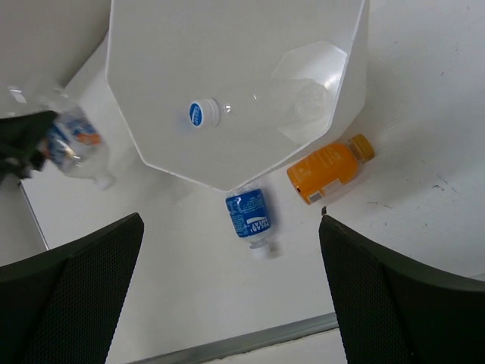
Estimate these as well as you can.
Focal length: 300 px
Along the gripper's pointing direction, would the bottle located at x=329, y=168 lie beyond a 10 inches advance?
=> no
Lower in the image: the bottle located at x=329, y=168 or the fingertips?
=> the fingertips
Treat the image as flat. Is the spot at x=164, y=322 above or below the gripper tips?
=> below
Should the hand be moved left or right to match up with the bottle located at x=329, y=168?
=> right
